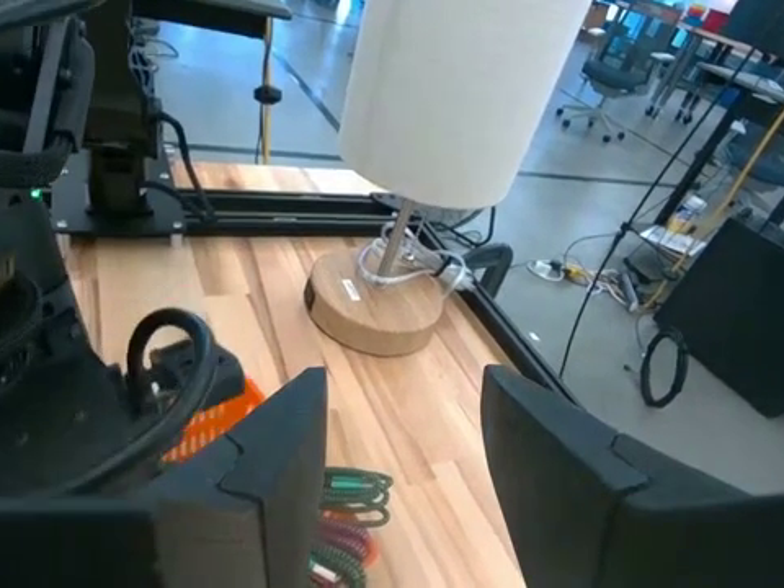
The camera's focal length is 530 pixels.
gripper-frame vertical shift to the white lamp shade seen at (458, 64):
up by 77 millimetres
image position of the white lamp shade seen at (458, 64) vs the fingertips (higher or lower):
higher
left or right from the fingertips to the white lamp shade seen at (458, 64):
right
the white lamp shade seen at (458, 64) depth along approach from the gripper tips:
290 millimetres
